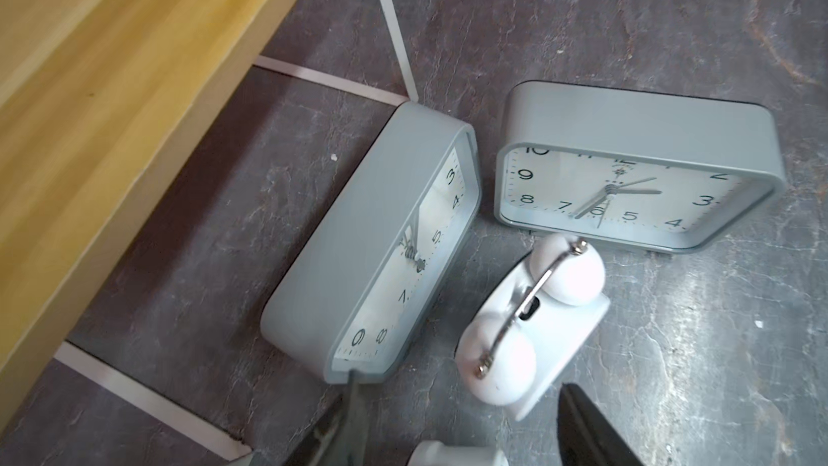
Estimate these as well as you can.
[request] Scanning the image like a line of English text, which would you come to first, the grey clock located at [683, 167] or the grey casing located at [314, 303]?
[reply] the grey casing
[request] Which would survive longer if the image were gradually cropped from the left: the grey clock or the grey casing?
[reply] the grey clock
